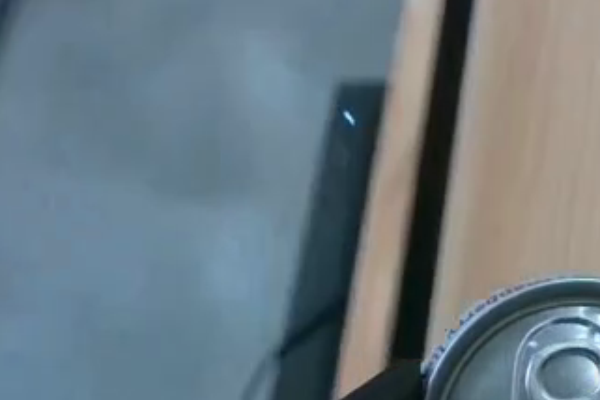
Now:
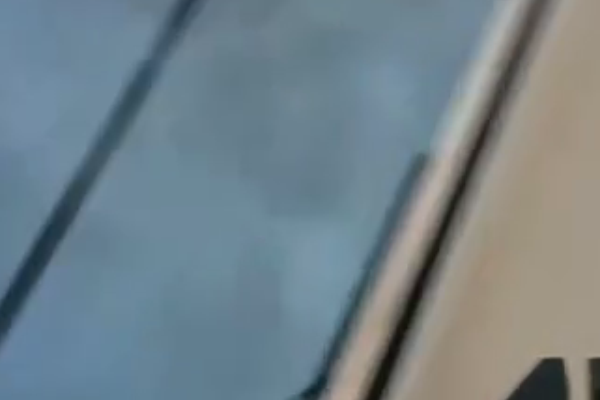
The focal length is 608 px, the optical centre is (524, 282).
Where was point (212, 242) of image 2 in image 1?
[104, 260]
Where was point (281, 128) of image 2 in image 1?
[150, 122]
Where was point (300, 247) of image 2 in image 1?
[206, 244]
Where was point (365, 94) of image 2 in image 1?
[236, 69]
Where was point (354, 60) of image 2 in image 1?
[214, 36]
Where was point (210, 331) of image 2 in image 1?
[128, 354]
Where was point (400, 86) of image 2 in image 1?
[274, 54]
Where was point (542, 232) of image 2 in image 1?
[546, 52]
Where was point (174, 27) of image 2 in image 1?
out of view
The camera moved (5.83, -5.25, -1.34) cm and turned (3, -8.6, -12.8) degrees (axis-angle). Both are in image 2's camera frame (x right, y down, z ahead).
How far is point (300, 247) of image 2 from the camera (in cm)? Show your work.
Same point in image 1: (206, 244)
Lens distortion: small
With the camera's turn undone = (206, 244) rotated by (-3, 8.6, 12.8) degrees = (326, 222)
Disparity in x = 326 − 300 = 26 px
Pixels from centre = 326 − 524 = -198 px
Depth = (focal length × move right − pixels from centre × move ahead) / disparity = (608 × 5.83 − (-198) × (-1.34)) / 26 = (3544.64 − 265.32) / 26 = 3279.32 / 26 = 126.1 cm
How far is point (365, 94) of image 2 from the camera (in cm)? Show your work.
Same point in image 1: (236, 69)
Lens distortion: small
With the camera's turn undone = (236, 69) rotated by (-3, 8.6, 12.8) degrees = (390, 69)
Disparity in x = 390 − 365 = 25 px
Pixels from centre = 390 − 524 = -134 px
Depth = (focal length × move right − pixels from centre × move ahead) / disparity = (608 × 5.83 − (-134) × (-1.34)) / 25 = (3544.64 − 179.56) / 25 = 3365.08 / 25 = 134.6 cm
